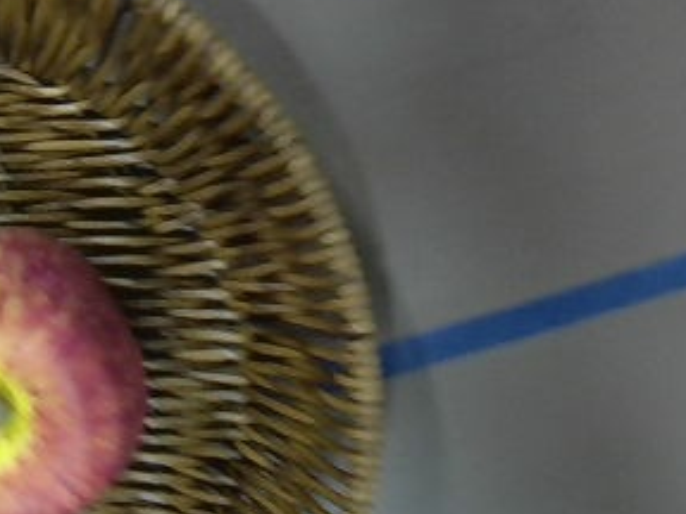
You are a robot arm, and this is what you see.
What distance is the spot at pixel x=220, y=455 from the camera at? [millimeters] 320 mm
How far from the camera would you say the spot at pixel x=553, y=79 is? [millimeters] 310 mm
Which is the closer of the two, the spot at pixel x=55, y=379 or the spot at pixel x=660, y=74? The spot at pixel x=55, y=379
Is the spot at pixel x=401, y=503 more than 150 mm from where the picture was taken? Yes
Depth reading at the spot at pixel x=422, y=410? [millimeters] 327 mm
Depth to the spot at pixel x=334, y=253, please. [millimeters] 279 mm
